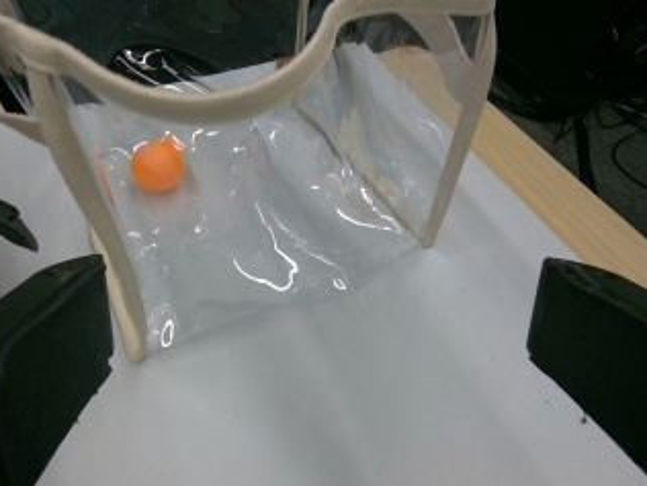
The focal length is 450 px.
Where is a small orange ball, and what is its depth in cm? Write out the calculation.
Location: (156, 158)
Edges: (134, 172), (184, 159)
Apparent span = √((184 − 134)² + (172 − 159)²) = 52 px
Physical span ≈ 4.1 cm
Distance = focal length × physical span ÷ apparent span = 450 × 4.1 ÷ 52 = 35.5 cm
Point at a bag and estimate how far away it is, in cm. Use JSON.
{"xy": [220, 138], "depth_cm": 40.8}
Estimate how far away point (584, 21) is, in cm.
124.5
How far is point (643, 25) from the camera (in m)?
1.403
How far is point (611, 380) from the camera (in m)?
0.073
